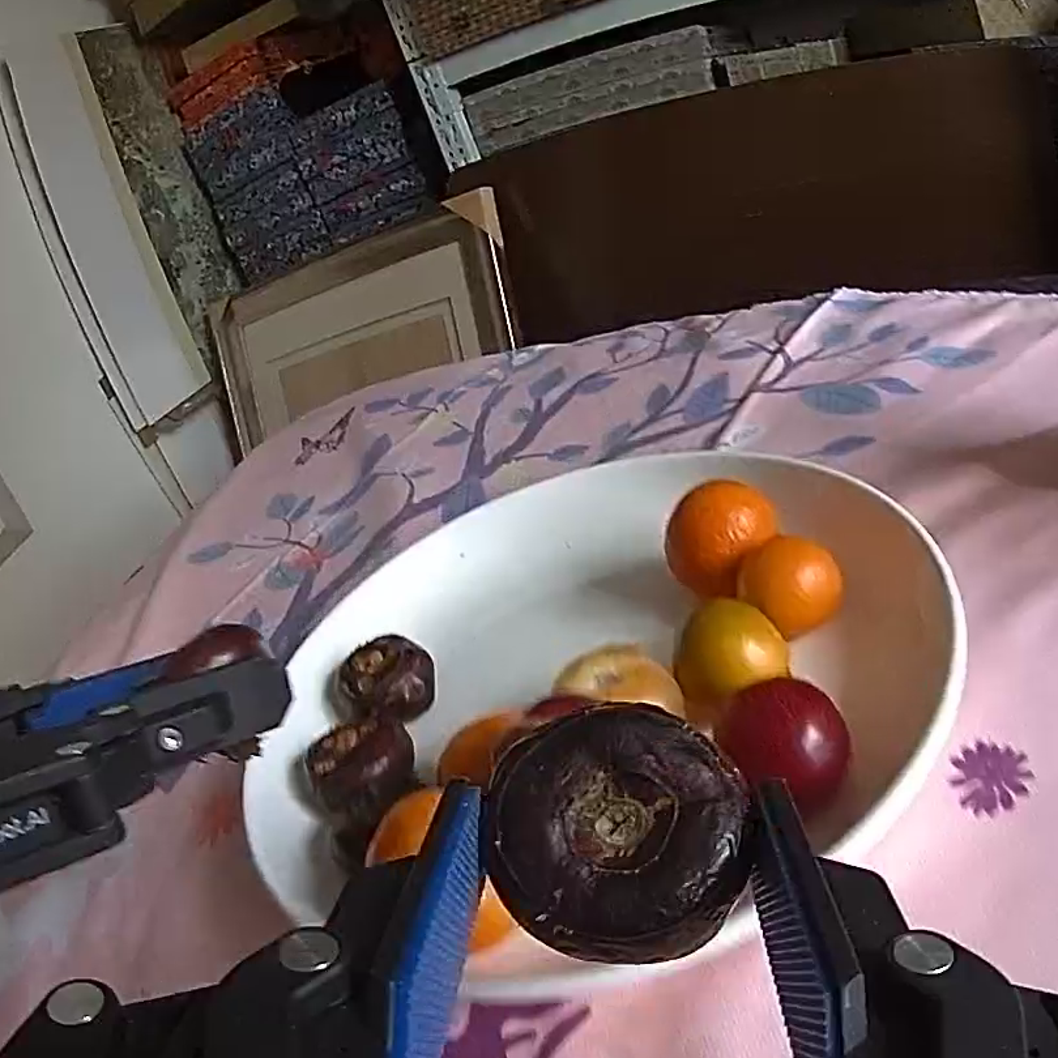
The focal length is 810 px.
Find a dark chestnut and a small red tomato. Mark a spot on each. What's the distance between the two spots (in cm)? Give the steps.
Dark chestnut: at (617, 853), depth ~ 11.4 cm
Small red tomato: at (777, 730), depth ~ 20.7 cm
Difference across the image ~ 4.2 cm
Depth difference = 20.7 - 11.4 = 9.3 cm
Straight-line distance = sqrt(difference across the image**2 + depth difference**2) = sqrt(4.2**2 + 9.3**2) = 10.2 cm
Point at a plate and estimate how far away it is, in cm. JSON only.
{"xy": [551, 571], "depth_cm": 36.2}
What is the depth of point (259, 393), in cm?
138.9
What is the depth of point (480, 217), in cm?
110.8
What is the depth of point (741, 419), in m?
0.43
